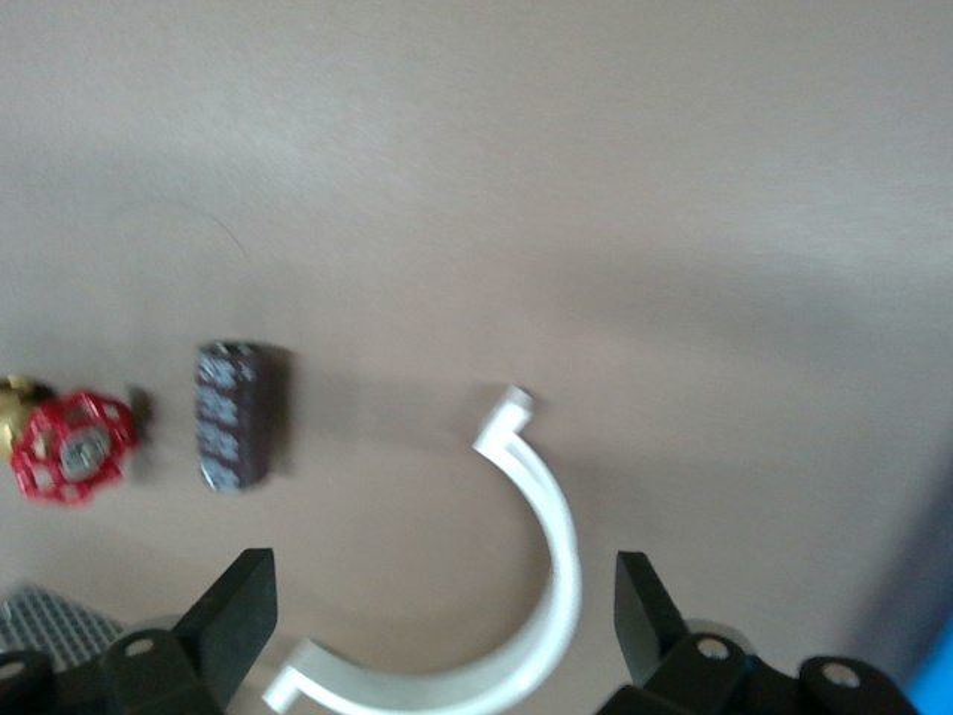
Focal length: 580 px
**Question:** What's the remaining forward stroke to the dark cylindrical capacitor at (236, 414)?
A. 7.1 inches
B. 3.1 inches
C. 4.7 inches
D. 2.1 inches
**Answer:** B

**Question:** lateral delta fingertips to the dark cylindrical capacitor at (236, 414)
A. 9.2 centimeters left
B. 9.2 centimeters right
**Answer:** A

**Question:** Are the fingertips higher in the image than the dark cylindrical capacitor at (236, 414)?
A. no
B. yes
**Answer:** A

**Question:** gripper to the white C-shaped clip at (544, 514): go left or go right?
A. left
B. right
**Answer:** B

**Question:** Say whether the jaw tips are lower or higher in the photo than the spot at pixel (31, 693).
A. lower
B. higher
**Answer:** B

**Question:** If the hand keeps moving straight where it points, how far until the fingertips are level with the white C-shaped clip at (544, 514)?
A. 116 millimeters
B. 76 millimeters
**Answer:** B

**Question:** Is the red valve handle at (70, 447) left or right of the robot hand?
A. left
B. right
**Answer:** A

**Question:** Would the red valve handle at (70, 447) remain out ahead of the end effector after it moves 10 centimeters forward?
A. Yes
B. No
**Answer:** B

